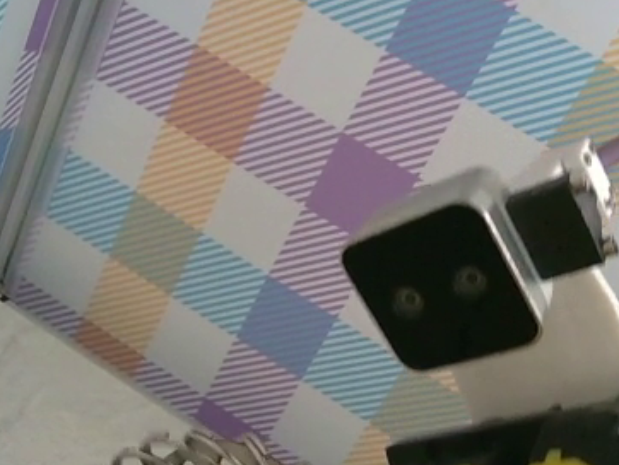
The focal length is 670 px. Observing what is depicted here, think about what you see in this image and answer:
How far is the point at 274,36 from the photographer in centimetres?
67.3

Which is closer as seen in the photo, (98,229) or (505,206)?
(505,206)

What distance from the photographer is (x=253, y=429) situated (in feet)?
2.567

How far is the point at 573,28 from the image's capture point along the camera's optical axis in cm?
57.7

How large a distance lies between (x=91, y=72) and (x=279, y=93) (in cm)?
21.1

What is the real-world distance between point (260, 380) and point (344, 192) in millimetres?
241

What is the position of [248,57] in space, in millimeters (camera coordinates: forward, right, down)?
(687, -59, -175)

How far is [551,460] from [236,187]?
60.9 cm

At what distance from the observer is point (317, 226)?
0.702 meters

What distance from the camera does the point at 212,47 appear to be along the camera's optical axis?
2.286ft

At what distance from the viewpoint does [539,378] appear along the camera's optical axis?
0.177 meters

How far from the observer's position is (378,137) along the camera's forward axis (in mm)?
660

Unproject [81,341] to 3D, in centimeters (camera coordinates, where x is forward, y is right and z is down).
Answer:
(83.5, -27.3, 13.1)

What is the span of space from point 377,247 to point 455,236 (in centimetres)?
2.1

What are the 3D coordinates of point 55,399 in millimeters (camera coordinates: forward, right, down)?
(670, -244, 162)

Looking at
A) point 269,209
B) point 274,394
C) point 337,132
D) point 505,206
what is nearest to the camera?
point 505,206

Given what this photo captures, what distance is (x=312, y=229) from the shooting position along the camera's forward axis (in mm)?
705

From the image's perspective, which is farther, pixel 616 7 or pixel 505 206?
pixel 616 7

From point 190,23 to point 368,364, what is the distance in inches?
15.67

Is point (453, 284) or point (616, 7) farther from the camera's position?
point (616, 7)

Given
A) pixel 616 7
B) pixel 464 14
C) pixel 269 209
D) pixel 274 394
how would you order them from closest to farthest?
pixel 616 7
pixel 464 14
pixel 269 209
pixel 274 394

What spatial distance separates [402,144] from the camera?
65.3cm

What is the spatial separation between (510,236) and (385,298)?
0.036 m
